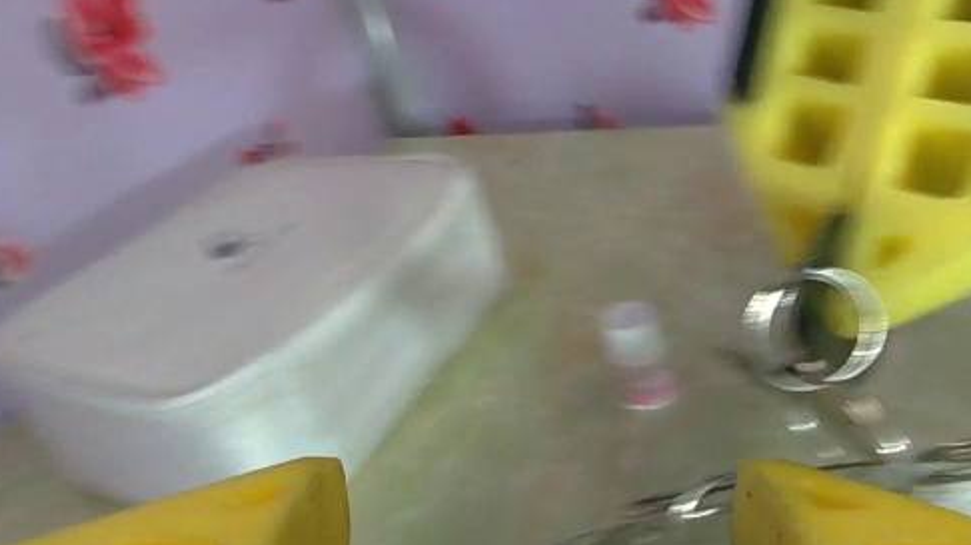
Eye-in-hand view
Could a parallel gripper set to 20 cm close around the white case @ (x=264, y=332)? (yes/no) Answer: no
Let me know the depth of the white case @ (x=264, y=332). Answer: 38.7 cm
